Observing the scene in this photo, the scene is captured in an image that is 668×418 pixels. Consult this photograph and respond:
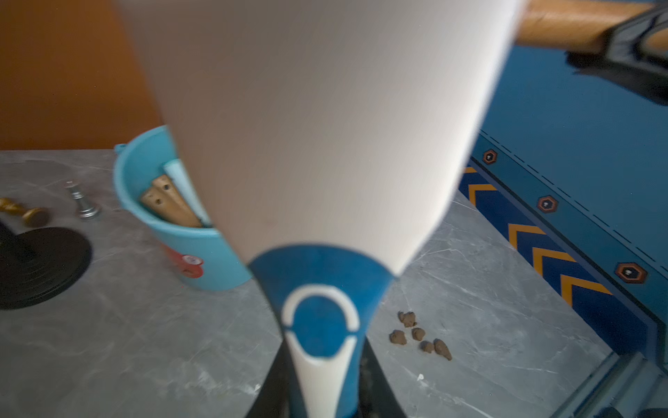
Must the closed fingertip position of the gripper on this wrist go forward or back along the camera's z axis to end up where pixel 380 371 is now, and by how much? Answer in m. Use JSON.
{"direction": "back", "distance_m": 0.022}

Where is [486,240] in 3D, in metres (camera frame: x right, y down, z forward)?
(0.418, 0.086, 0.608)

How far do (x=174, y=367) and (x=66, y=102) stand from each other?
1.615 feet

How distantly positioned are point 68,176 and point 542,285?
1027 millimetres

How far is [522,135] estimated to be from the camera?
0.66 meters

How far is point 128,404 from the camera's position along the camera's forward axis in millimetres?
265

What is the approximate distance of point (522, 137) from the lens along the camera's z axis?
2.156 feet

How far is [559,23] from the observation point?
12.3cm

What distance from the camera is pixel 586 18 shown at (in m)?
0.12

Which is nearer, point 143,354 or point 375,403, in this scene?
point 375,403

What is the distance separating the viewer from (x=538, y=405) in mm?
378

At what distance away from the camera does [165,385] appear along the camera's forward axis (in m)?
0.28

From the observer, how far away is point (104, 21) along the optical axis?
383 mm

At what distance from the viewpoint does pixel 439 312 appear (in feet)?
1.45

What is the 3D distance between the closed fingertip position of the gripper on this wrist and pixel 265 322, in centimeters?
29.7

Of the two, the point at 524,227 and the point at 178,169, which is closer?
the point at 178,169

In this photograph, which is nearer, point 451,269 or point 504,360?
point 504,360

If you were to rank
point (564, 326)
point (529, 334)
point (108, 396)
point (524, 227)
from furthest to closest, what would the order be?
point (524, 227) > point (564, 326) > point (529, 334) > point (108, 396)

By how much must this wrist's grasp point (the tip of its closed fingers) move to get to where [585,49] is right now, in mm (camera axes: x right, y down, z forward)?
(143, -131, 34)

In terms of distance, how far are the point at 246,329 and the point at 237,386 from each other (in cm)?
6.4

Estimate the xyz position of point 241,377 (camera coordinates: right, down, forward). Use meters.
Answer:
(-0.111, 0.210, 0.305)

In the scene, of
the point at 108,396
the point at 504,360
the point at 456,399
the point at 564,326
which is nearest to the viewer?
the point at 108,396

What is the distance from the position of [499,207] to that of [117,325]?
0.92 metres

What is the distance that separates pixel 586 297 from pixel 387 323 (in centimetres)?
54.3

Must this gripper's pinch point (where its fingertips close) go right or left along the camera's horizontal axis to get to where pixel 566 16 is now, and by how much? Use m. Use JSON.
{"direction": "right", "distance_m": 0.125}

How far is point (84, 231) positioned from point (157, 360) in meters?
0.24

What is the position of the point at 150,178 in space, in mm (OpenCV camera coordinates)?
(-226, -32, 301)
